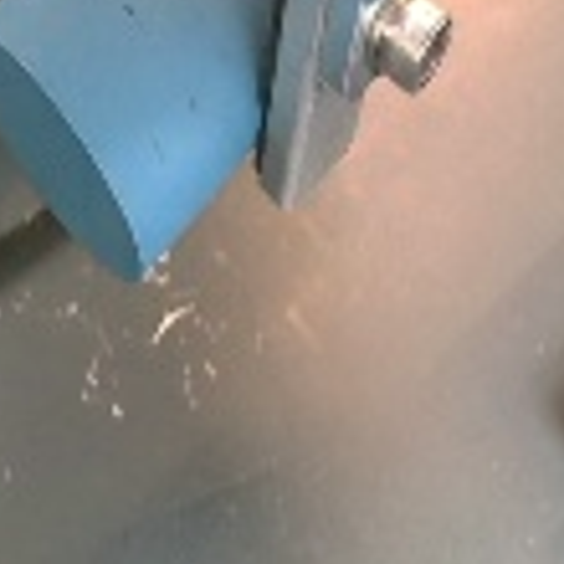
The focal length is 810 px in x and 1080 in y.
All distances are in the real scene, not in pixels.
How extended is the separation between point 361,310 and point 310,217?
0.027 m

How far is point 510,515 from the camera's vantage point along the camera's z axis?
22.4cm

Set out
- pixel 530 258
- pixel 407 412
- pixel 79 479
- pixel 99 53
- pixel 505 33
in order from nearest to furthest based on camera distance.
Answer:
pixel 99 53
pixel 79 479
pixel 407 412
pixel 530 258
pixel 505 33

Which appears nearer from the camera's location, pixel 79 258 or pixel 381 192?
pixel 79 258

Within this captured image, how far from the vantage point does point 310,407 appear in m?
0.226

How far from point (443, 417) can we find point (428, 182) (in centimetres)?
6.1

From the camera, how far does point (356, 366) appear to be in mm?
234

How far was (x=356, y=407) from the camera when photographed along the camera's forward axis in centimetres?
22.9

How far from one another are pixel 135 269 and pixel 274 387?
100 mm

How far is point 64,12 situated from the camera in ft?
0.402

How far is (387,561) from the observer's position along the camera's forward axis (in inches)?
8.40

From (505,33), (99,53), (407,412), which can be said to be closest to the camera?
(99,53)

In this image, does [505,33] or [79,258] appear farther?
[505,33]

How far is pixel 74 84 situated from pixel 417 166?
165mm

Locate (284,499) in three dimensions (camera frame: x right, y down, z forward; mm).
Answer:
(0, 42, 214)

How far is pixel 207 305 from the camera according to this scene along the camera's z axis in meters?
0.233

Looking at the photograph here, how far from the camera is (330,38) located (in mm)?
119

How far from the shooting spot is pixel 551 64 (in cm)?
29.4

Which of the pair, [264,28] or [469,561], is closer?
[264,28]

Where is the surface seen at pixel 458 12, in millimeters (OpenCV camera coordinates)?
(63, -73, 298)

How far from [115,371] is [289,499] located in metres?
0.053

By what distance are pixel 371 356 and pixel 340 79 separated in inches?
4.79

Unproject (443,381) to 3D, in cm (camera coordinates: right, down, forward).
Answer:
(4.4, 2.1, 23.7)
